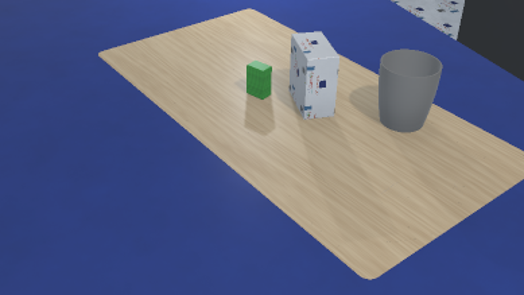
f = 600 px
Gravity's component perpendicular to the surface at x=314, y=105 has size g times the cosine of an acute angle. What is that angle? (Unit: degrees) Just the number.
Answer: 90
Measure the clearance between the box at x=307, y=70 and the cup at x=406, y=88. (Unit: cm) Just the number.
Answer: 5.6
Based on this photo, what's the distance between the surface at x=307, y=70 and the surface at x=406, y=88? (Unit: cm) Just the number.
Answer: 13.3
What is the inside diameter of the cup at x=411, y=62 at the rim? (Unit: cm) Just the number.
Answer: 7.9
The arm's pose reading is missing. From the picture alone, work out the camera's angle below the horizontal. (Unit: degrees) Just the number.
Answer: 36
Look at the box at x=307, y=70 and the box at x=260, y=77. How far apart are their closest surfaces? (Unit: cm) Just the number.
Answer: 3.0
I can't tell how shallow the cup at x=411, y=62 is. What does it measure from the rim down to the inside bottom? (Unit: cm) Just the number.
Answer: 8.9
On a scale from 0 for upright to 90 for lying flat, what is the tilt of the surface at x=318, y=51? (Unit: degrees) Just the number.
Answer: 89
